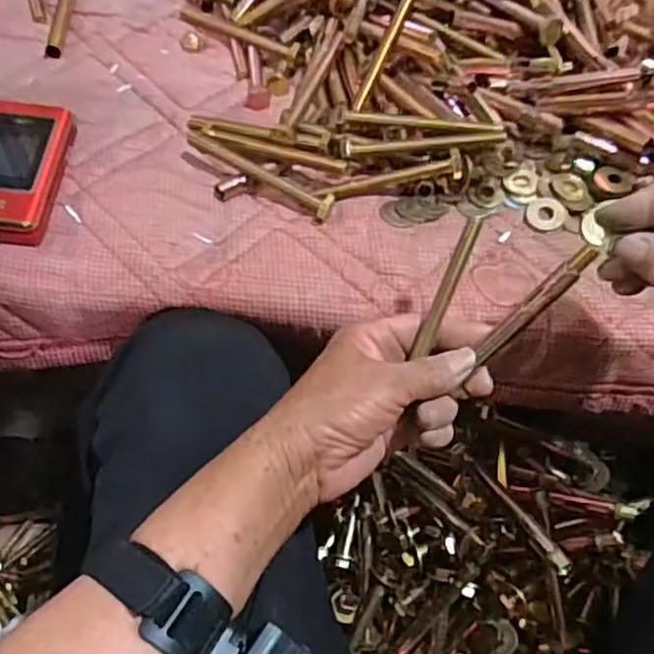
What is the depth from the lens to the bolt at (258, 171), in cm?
44.2
